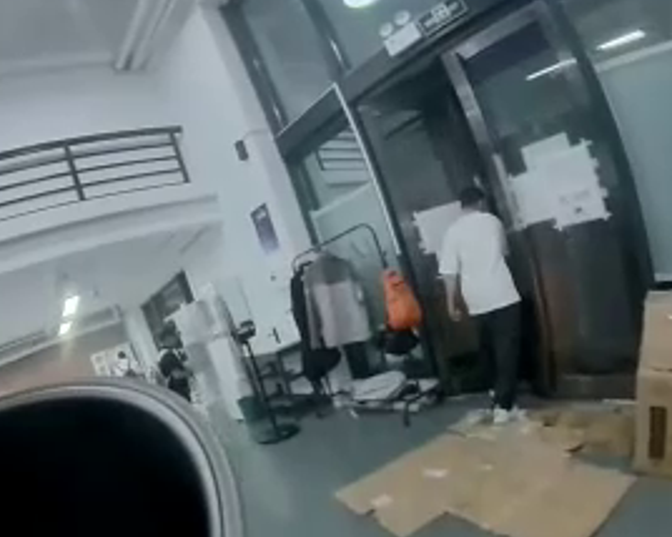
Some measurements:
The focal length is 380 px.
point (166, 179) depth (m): 4.34
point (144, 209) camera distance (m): 3.79
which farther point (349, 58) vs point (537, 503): point (349, 58)
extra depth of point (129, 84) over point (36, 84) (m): 0.78
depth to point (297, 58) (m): 3.70
